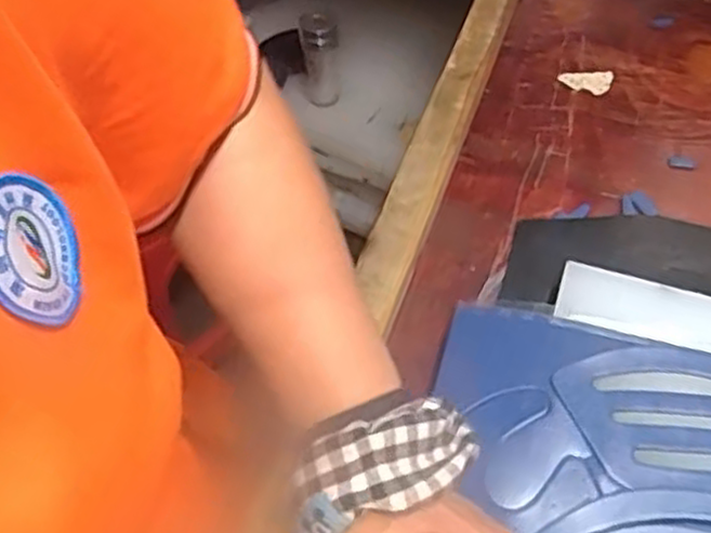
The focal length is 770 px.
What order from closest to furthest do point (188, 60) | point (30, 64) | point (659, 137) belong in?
point (30, 64) → point (188, 60) → point (659, 137)

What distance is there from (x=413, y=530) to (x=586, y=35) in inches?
19.36

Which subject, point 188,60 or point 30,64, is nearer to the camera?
point 30,64

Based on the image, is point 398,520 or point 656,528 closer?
point 398,520

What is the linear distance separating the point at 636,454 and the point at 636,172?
236mm

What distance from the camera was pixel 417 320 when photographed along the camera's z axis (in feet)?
1.63

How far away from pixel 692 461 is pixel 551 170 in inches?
9.64

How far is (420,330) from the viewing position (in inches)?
19.42

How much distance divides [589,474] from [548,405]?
40mm

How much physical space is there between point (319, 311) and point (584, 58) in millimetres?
395

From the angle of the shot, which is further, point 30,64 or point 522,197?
point 522,197

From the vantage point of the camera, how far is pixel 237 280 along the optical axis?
37.0 cm

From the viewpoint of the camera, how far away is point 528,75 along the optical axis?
0.63 metres

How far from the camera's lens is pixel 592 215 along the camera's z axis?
536mm

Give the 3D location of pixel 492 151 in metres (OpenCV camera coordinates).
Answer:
(0.106, -0.088, 0.577)

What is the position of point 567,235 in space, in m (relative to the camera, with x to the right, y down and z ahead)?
(0.148, -0.022, 0.520)

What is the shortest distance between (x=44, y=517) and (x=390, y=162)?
1286mm

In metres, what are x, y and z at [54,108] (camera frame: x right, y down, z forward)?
(-0.087, -0.047, 0.232)

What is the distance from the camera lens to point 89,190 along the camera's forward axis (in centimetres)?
25.2

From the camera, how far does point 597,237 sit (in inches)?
20.44

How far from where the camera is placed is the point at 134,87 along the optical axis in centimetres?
28.6

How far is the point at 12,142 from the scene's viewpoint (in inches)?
8.76

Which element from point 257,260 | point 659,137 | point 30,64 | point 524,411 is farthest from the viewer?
point 659,137
